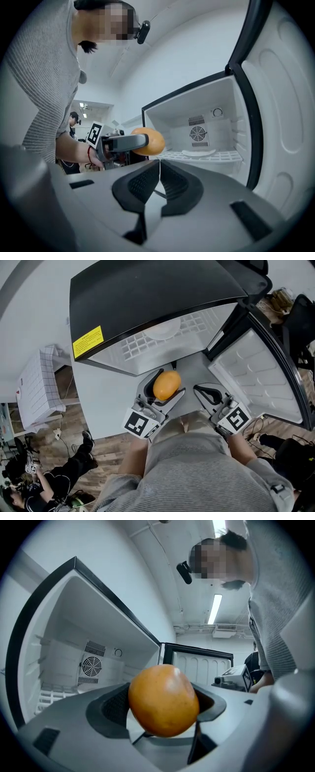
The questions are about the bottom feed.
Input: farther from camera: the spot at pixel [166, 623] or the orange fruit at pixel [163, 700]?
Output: spot at pixel [166, 623]
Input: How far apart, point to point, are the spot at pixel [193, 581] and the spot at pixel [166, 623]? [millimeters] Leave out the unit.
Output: 1411
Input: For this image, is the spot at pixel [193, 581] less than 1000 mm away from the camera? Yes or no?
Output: No
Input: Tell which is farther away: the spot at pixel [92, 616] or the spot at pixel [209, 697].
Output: spot at pixel [92, 616]
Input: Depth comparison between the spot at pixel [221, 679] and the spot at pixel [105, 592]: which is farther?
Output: spot at pixel [221, 679]
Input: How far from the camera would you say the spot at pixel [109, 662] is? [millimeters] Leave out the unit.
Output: 326
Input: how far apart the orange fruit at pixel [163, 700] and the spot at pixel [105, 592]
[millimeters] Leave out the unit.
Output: 201
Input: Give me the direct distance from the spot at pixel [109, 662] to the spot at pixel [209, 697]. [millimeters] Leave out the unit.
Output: 398
